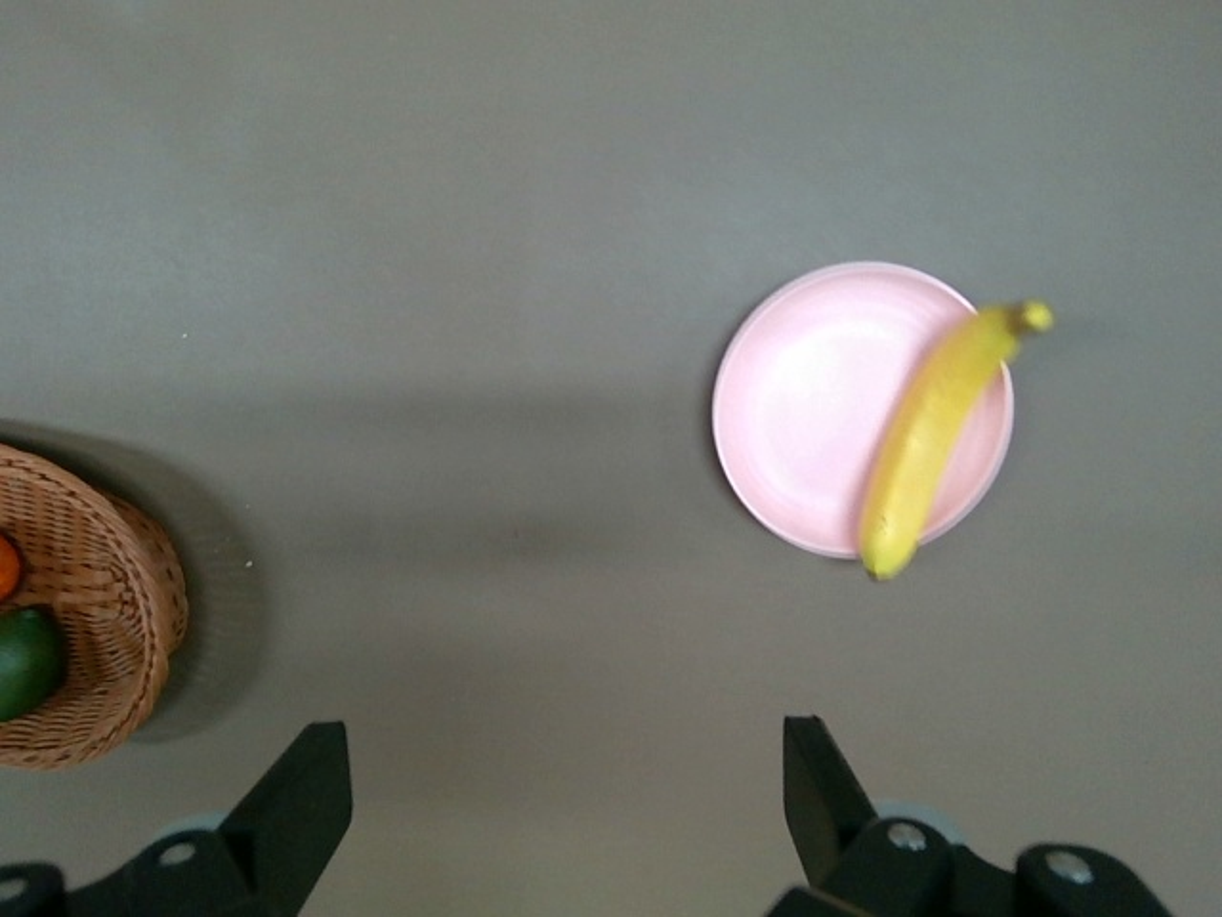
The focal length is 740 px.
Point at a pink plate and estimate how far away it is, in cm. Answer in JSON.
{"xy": [816, 363], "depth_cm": 50.5}
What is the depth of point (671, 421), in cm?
52.8
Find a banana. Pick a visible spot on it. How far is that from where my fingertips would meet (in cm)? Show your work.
Where the fingertips would meet: at (567, 730), depth ≈ 16.4 cm
Banana: at (965, 362), depth ≈ 45.3 cm
Forward = object depth - fingertip depth = 45.3 - 16.4 = 28.9 cm
Right of the fingertips ≈ 22.6 cm
Down from the fingertips ≈ -12.1 cm
Straight-line distance = sqrt(forward^2 + right^2 + down^2) = sqrt(28.9^2 + 22.6^2 + (-12.1)^2) = 38.6 cm
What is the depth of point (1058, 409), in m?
0.51
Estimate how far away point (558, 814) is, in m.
0.59
